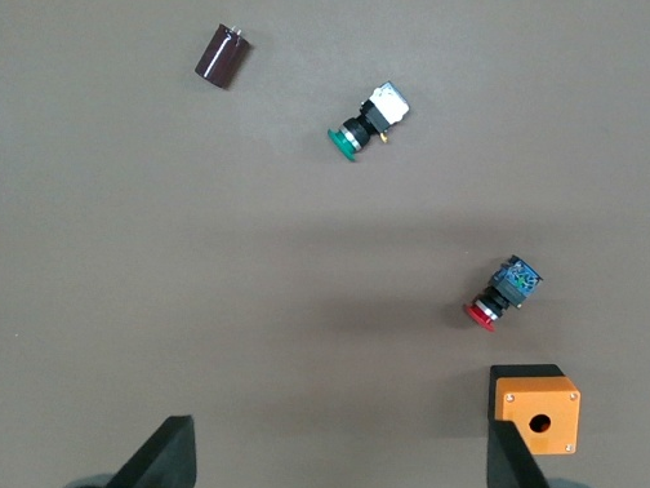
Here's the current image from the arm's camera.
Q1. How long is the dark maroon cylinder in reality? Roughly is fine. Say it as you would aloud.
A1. Two inches.

